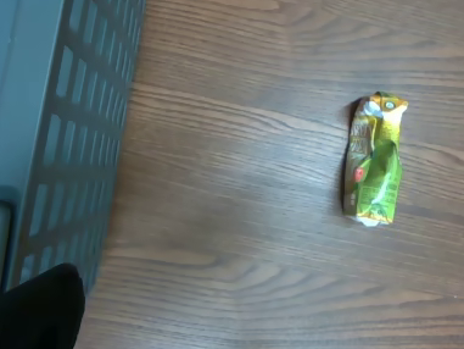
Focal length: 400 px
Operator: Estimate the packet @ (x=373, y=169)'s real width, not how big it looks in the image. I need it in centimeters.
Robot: 5.5 cm.
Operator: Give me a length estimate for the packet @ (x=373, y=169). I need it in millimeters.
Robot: 136 mm.
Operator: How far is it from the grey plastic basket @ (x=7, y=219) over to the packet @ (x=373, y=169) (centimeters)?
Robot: 30.6 cm.
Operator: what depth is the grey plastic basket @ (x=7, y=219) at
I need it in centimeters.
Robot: 16.1 cm.
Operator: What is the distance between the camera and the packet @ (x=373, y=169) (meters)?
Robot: 0.392 m.
